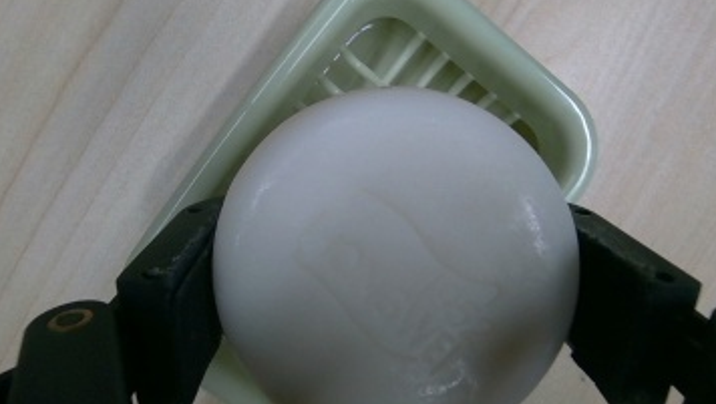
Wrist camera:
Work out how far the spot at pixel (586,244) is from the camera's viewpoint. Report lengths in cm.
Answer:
8.1cm
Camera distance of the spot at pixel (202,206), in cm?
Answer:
8.7cm
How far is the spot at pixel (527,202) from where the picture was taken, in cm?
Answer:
7.3cm
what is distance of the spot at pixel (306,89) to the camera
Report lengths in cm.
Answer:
12.3cm
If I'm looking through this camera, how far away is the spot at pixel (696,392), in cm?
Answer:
6.6cm
